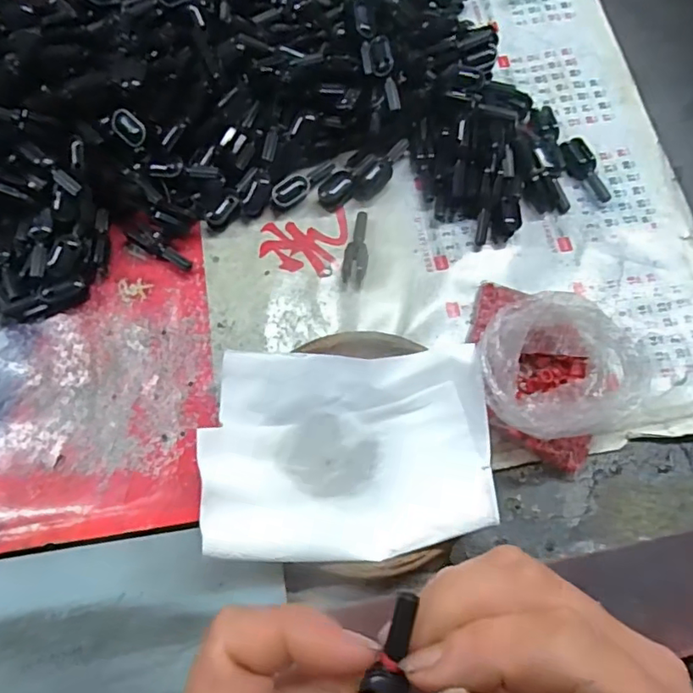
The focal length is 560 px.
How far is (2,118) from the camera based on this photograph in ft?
0.939

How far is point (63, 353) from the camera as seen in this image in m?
0.288

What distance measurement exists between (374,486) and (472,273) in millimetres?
129

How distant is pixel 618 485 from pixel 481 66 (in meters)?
0.247

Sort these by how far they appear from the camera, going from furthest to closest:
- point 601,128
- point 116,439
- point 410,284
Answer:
1. point 601,128
2. point 410,284
3. point 116,439

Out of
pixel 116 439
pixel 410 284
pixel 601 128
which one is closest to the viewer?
pixel 116 439

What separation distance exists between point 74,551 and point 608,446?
259 mm

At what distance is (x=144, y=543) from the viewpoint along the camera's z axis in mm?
254

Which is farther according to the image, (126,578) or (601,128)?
(601,128)

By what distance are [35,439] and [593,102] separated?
0.372m

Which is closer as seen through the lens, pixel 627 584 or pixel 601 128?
pixel 627 584

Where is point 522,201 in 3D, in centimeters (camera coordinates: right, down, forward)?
(10.1, -8.4, 32.1)

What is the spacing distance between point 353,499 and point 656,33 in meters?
0.354

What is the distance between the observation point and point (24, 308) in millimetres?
295

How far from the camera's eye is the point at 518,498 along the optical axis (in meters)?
0.269

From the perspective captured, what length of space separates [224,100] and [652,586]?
12.56 inches

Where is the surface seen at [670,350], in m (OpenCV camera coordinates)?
(0.169, 0.002, 0.291)

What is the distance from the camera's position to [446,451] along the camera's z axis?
0.259 metres

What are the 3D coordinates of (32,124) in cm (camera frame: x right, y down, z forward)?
(-16.1, -11.3, 28.5)

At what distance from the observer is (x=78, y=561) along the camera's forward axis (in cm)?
25.2

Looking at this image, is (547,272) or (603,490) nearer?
(603,490)

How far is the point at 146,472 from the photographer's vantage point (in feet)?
0.887

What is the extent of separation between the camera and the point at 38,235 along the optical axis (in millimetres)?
291
